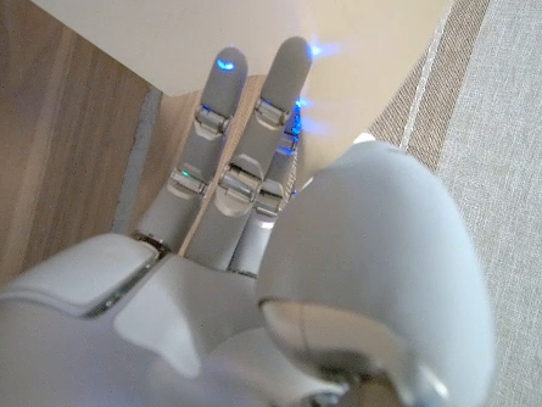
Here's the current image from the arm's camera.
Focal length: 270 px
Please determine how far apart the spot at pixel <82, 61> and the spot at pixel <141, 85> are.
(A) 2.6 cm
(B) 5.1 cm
B
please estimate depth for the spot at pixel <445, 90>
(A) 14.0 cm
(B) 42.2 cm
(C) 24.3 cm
B
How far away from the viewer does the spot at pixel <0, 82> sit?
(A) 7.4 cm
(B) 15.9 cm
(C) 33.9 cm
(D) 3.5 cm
B
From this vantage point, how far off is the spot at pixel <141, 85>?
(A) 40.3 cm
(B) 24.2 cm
B
